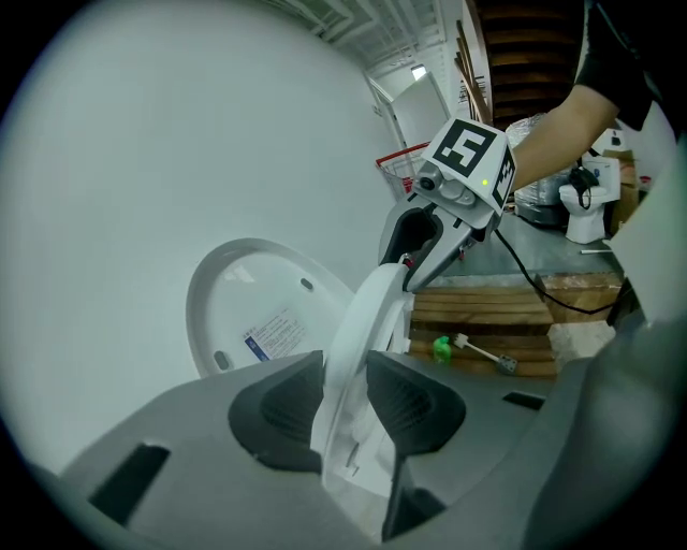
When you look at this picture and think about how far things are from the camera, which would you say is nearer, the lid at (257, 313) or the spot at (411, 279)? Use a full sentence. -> Of the lid at (257, 313) and the spot at (411, 279), the lower depth value goes to the spot at (411, 279).
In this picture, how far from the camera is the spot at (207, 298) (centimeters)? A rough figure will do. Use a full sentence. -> The camera is separated from the spot at (207, 298) by 27 cm.
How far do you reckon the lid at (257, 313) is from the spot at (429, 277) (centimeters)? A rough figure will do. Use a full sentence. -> The vector from the lid at (257, 313) to the spot at (429, 277) has a length of 35 cm.
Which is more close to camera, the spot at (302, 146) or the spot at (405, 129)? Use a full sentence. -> Checking the spot at (302, 146) against the spot at (405, 129), the one with less depth is the spot at (302, 146).
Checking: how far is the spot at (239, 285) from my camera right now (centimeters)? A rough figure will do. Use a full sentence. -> From the lens, the spot at (239, 285) is about 32 cm away.
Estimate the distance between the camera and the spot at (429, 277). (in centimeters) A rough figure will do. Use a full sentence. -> The estimated depth of the spot at (429, 277) from the camera is 16 cm.
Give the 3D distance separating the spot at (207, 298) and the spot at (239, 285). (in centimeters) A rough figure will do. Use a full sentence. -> The vector from the spot at (207, 298) to the spot at (239, 285) has a length of 7 cm.
